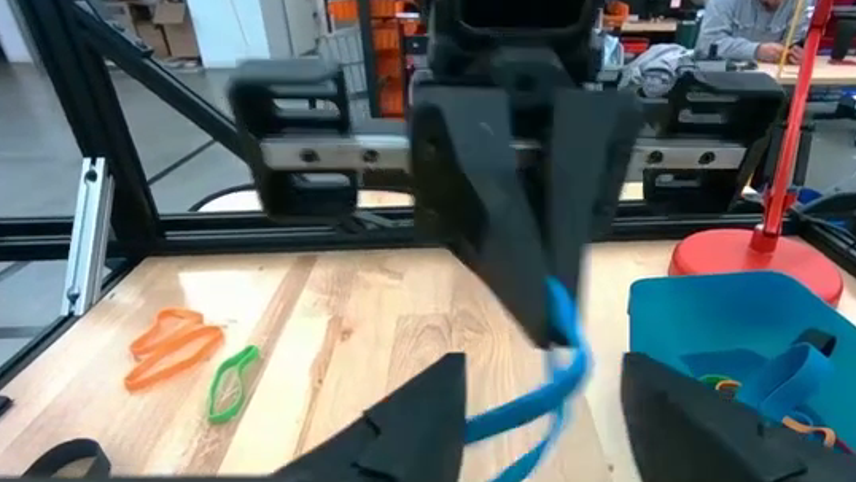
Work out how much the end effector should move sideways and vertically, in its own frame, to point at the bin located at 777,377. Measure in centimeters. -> Move the gripper 17.9 cm to the right and 12.3 cm down.
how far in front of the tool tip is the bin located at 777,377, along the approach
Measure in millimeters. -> About 203 mm along the axis.
